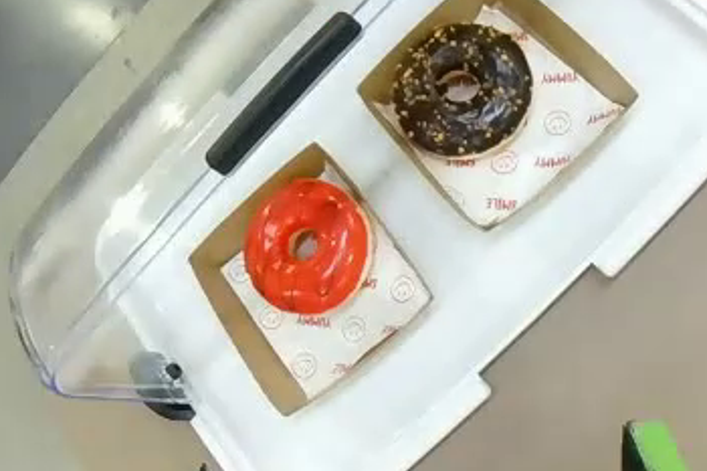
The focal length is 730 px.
Prompt: If you spun the picture half a turn, which of the red glazed donut located at 310,233 or the chocolate donut located at 463,85 would sit lower in the frame?
Response: the chocolate donut

Prompt: A vertical partition drawn in the image halfway between the red glazed donut located at 310,233 and the chocolate donut located at 463,85 splits the picture in two. Which part holds the red glazed donut located at 310,233: right or left?
Response: left

Prompt: Moving straight at a fixed speed, which of the black handle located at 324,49 or the chocolate donut located at 463,85 would take the camera more seconds to touch?
Response: the chocolate donut

Prompt: If the photo were rotated 180 degrees, which side of the red glazed donut located at 310,233 would the chocolate donut located at 463,85 be on, right or left?
Response: left

Prompt: If someone said the black handle is farther from the camera than the chocolate donut located at 463,85, would they be wrong or right?
Response: wrong

